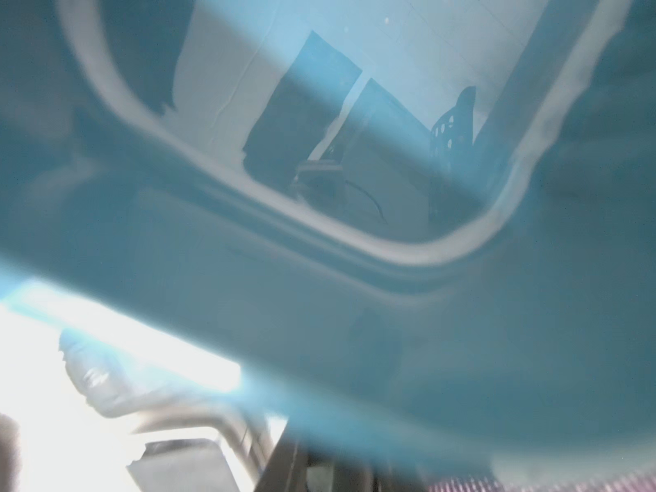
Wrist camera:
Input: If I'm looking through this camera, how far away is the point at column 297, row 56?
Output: Its depth is about 8.8 cm.
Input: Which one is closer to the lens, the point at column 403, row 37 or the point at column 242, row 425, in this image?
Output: The point at column 403, row 37 is nearer.
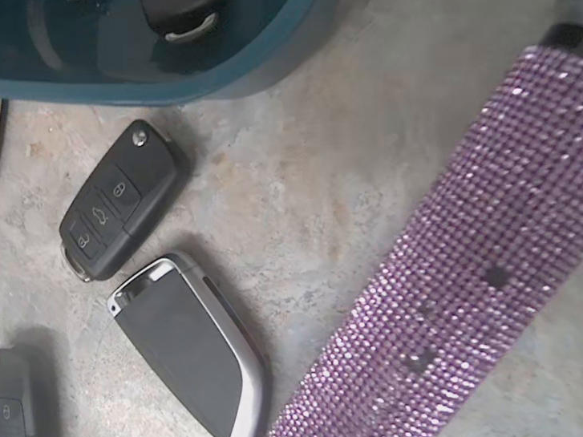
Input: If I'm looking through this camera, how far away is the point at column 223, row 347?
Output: Its depth is about 20.9 cm.
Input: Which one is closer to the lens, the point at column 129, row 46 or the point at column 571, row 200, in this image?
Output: The point at column 571, row 200 is nearer.
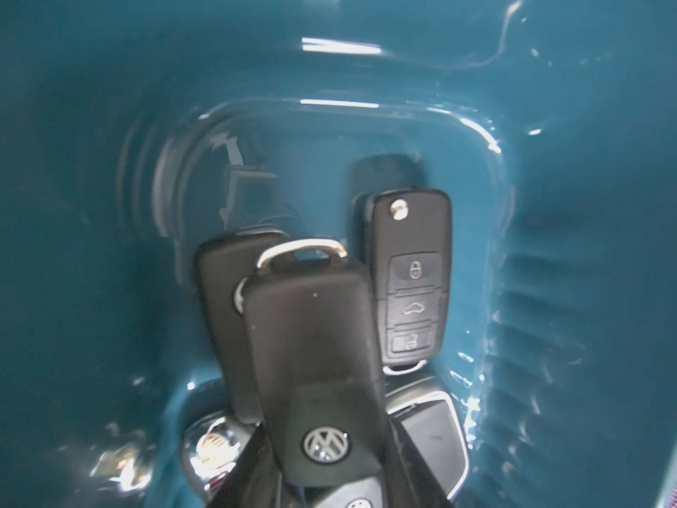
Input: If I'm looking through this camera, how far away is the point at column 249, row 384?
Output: Its depth is about 9.4 cm.
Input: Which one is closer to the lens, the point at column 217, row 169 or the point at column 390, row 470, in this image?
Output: The point at column 390, row 470 is nearer.
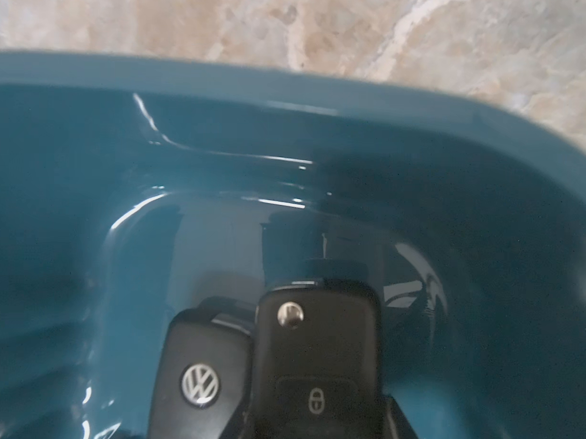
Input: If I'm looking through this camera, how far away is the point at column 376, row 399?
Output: Its depth is about 8.5 cm.
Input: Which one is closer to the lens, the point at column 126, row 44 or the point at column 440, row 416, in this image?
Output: The point at column 440, row 416 is nearer.
